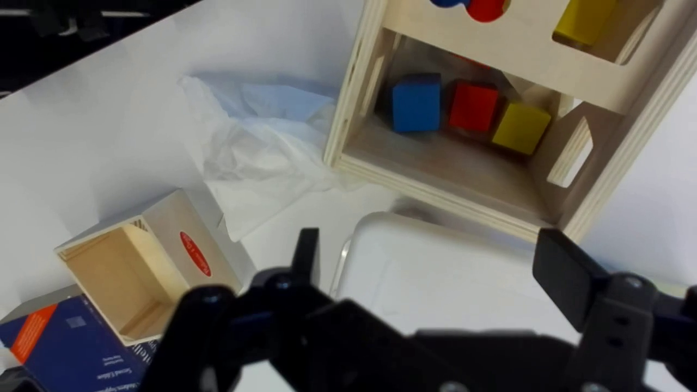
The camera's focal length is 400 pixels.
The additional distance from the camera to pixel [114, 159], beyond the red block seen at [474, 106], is 14.5 centimeters.
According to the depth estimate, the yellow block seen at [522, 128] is 28.5 centimeters from the camera.
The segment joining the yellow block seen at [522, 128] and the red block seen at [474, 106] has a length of 3.8 centimeters.
